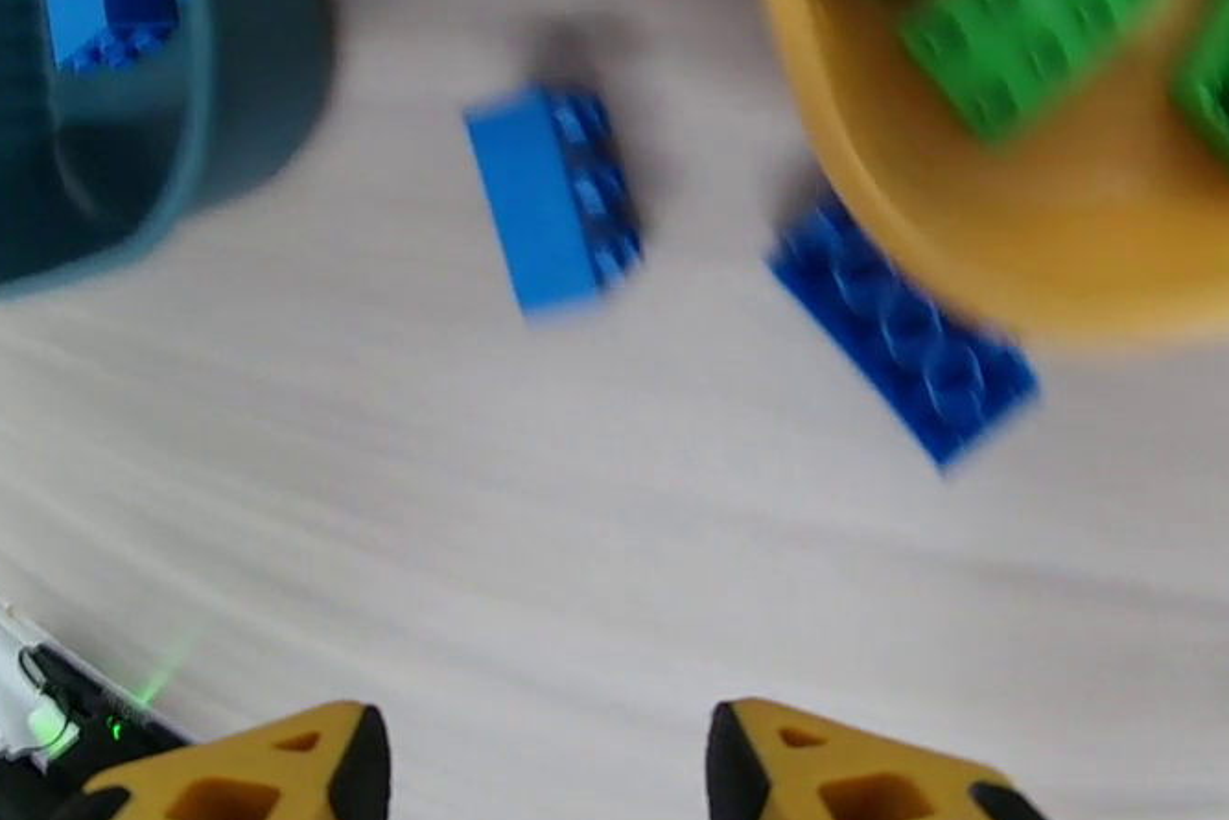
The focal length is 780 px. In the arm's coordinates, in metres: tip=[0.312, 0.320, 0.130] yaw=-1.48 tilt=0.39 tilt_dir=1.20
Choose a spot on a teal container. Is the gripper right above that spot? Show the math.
Teal container: pixel (251, 26)
Spot straight below the gripper: (728, 416)
Error right in the picture: about -0.099 m
Error up in the picture: about 0.098 m
Picture right, in the arm's axes = (cos(yaw), sin(yaw)) = (cos(-1.48), sin(-1.48)) = (0.091, -0.996)
Picture up, in the arm's axes = (-sin(yaw), cos(yaw)) = (0.996, 0.091)
Move = error right * picture right + error up * picture up = -0.099 * (0.091, -0.996) + 0.098 * (0.996, 0.091) = (0.089, 0.108) m
Goal = tip + move = (0.312, 0.320) + (0.089, 0.108) = (0.401, 0.428) m
Length of the move = sqrt(0.089^2 + 0.108^2) = 0.140 m
Lined up (within 0.02 m)? 0.140 >= 0.02, so no
